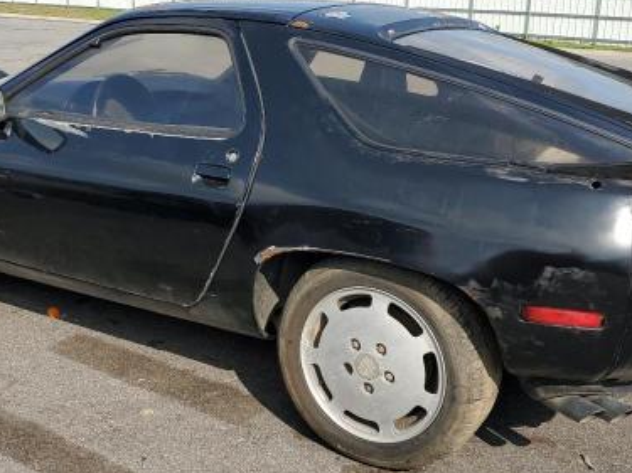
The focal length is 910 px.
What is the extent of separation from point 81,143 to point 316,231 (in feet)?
3.88

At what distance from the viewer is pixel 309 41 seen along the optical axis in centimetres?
331

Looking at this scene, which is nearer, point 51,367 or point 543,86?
point 543,86

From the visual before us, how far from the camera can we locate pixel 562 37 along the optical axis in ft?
89.8

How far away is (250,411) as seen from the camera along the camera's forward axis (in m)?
3.50

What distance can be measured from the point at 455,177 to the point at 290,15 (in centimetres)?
103

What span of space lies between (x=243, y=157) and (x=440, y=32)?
1000 millimetres

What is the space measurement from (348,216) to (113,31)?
1.46 meters

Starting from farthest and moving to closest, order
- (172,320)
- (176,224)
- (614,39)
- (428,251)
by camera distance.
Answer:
(614,39) > (172,320) > (176,224) > (428,251)

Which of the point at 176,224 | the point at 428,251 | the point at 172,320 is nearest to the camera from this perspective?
the point at 428,251

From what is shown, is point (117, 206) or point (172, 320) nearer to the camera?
point (117, 206)

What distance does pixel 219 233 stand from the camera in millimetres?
3269

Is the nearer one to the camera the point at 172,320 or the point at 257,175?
the point at 257,175

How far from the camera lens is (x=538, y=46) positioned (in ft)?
13.2

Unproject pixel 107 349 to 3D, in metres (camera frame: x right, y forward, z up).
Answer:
(-0.93, 4.00, -0.50)

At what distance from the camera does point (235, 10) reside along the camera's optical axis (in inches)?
138

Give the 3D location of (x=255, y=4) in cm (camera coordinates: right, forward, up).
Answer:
(-25, 368, 95)

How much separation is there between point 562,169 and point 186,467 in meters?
1.57

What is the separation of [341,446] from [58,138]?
5.60 ft

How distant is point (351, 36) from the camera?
3.27 m

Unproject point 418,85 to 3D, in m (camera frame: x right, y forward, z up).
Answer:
(0.35, 3.10, 0.52)

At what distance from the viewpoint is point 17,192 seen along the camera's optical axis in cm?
378

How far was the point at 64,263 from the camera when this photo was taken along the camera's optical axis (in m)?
3.77
